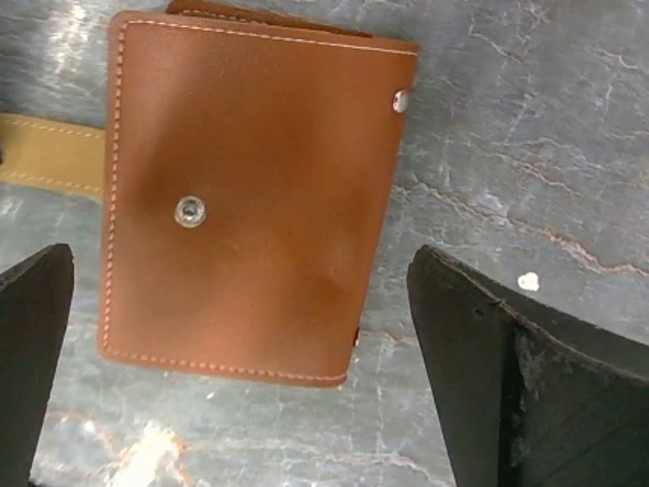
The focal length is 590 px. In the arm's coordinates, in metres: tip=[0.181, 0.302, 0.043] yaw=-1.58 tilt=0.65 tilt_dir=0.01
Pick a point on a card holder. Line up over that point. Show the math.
Card holder: pixel (250, 227)
Going straight down, the gripper lands at: (239, 241)
Error right in the image: about 0.003 m
Error up in the image: about 0.004 m
Image right, in the arm's axes = (cos(yaw), sin(yaw)) = (cos(-1.58), sin(-1.58)) = (-0.009, -1.000)
Image up, in the arm's axes = (-sin(yaw), cos(yaw)) = (1.000, -0.009)
Move = error right * image right + error up * image up = 0.003 * (-0.009, -1.000) + 0.004 * (1.000, -0.009) = (0.004, -0.003) m
Target = tip + move = (0.181, 0.302) + (0.004, -0.003) = (0.185, 0.299) m
Length of the move = sqrt(0.004^2 + (-0.003)^2) = 0.005 m
Lined up before the move (within 0.02 m)? 0.005 < 0.02, so yes
